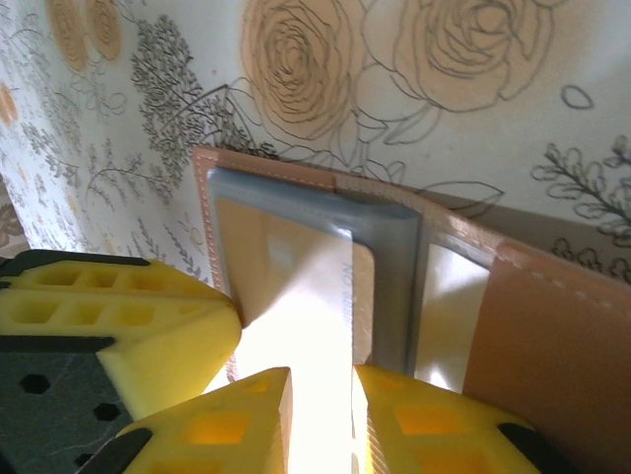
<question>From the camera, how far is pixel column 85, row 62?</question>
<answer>approximately 6.8 inches</answer>
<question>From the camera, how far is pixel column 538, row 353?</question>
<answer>approximately 2.6 inches</answer>
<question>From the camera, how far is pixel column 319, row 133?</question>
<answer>approximately 3.7 inches</answer>
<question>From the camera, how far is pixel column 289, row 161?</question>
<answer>approximately 4.1 inches</answer>
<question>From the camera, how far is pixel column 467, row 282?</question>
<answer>approximately 3.1 inches</answer>
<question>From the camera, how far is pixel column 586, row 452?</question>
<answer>approximately 2.5 inches</answer>
